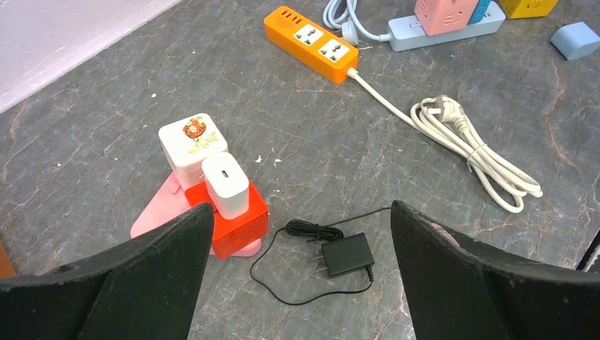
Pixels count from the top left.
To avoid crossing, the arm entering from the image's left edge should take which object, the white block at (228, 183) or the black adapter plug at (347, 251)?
The white block
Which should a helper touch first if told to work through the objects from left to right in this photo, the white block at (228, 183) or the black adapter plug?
The white block
